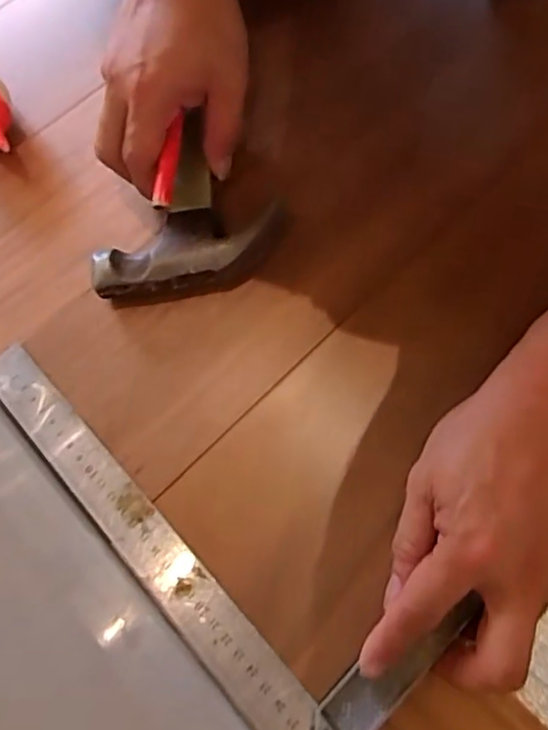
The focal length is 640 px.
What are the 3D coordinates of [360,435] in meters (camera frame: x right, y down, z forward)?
(0.050, 0.039, 0.372)

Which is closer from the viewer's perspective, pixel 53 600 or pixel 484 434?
pixel 484 434

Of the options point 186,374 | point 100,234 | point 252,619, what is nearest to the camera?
point 252,619

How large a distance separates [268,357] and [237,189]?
0.123 metres

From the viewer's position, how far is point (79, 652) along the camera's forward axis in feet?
1.183

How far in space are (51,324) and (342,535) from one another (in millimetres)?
224

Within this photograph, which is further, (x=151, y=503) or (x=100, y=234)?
(x=100, y=234)

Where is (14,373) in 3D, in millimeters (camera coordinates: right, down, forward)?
(-158, 3, 415)

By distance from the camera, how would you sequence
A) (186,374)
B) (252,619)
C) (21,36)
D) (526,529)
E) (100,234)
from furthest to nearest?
(21,36)
(100,234)
(186,374)
(252,619)
(526,529)

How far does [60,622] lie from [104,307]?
181 mm

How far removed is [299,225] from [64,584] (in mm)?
250

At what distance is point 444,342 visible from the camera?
1.244 ft

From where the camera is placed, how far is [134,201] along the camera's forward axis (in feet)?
1.458

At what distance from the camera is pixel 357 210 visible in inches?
16.53

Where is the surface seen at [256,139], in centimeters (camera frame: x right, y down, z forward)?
(-1.2, -16.2, 44.7)

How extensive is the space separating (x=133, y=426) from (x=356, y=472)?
0.438ft

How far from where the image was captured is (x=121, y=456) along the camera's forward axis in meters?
0.386

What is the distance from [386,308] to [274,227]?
3.57 inches

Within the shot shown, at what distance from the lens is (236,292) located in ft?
1.356

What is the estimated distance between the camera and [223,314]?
410mm

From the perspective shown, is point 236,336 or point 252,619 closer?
point 252,619

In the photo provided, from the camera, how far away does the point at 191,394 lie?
395mm

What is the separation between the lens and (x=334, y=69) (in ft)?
1.522
